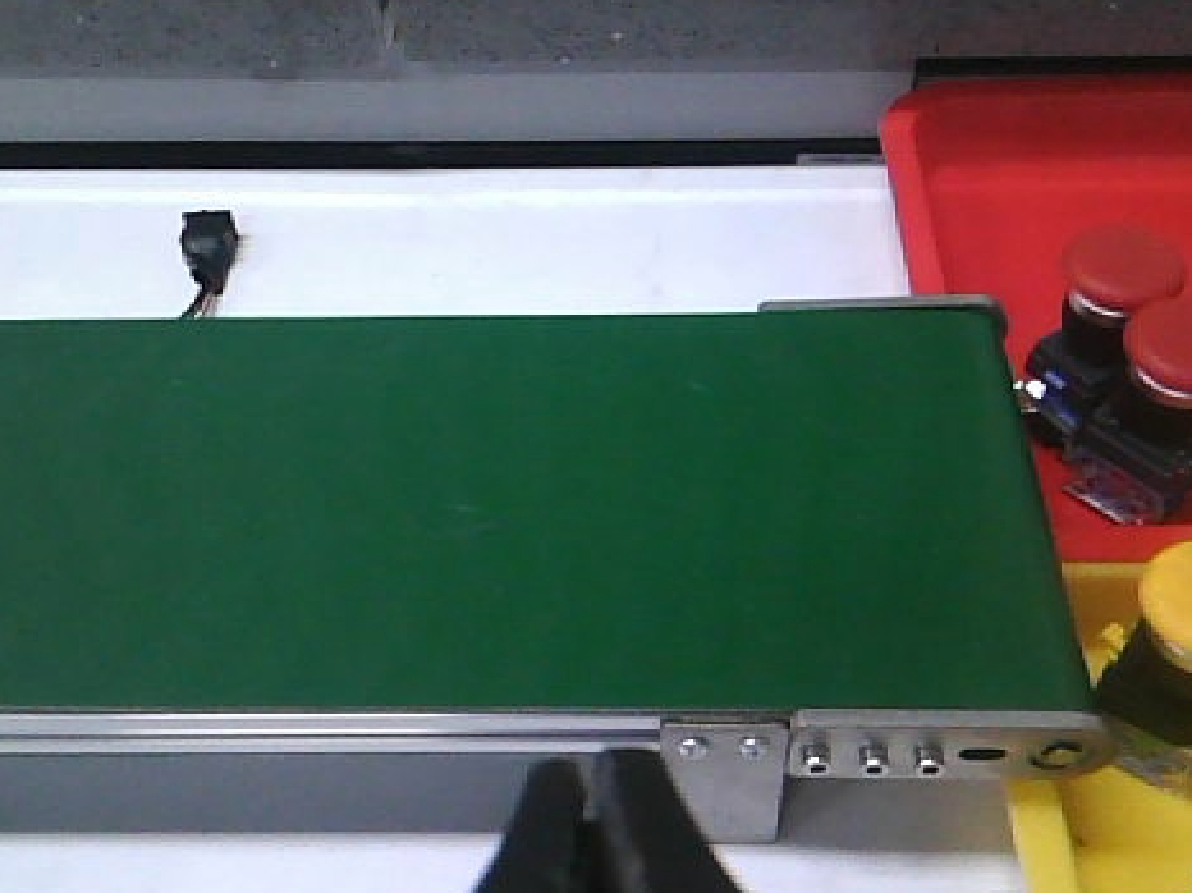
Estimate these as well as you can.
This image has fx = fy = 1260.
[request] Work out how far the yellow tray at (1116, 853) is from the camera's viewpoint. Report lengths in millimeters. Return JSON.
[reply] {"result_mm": 362}
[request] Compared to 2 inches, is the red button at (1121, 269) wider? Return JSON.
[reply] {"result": false}
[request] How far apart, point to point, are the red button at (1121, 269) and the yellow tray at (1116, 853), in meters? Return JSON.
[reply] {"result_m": 0.179}
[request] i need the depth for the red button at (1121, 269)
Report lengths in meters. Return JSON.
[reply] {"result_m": 0.401}
